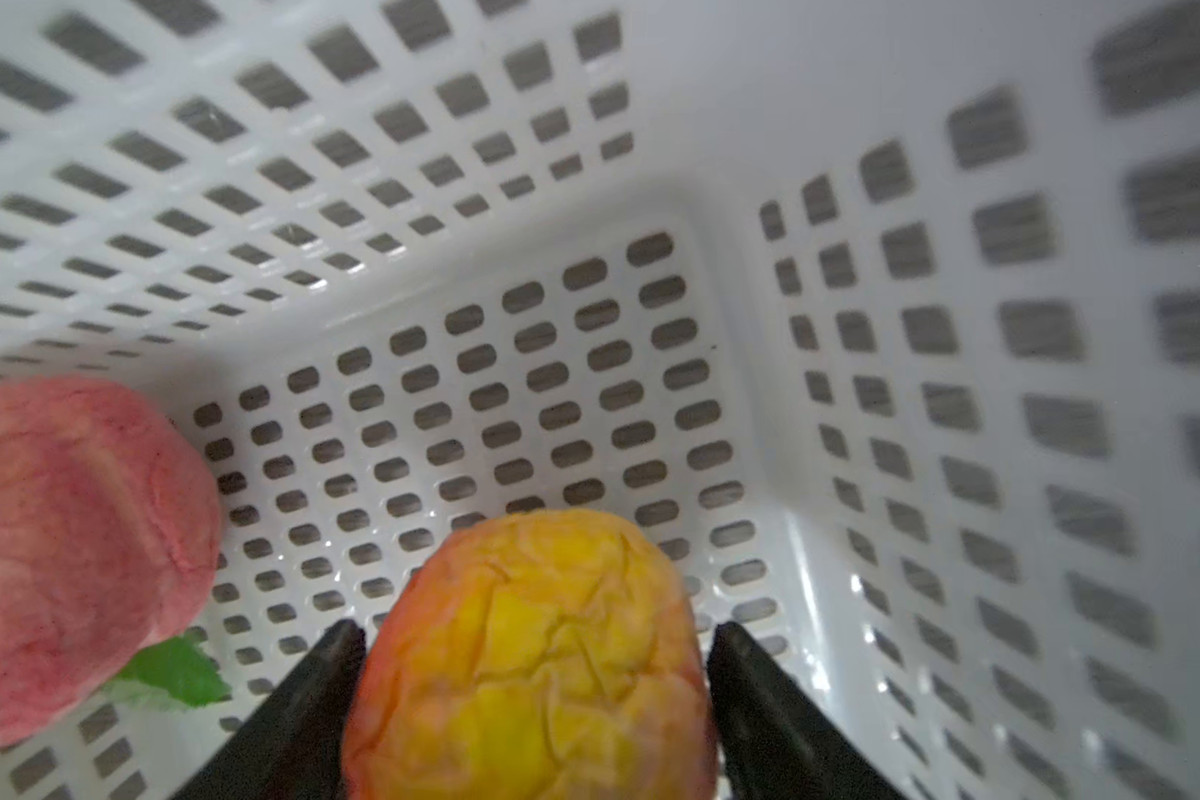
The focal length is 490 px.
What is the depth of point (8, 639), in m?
0.09
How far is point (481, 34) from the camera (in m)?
0.06
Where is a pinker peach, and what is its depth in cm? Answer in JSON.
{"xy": [25, 560], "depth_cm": 8.8}
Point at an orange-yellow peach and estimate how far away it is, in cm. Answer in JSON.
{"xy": [535, 652], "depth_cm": 7.2}
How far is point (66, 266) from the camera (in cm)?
8.4
